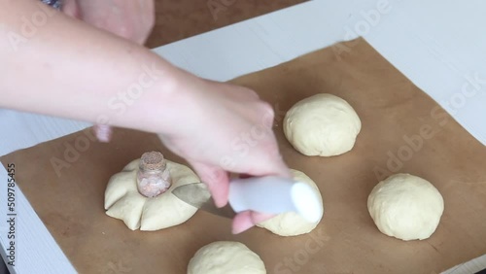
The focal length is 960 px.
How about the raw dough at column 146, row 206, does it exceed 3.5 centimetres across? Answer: Yes
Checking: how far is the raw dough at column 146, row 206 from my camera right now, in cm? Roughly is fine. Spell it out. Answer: Seventy-eight centimetres
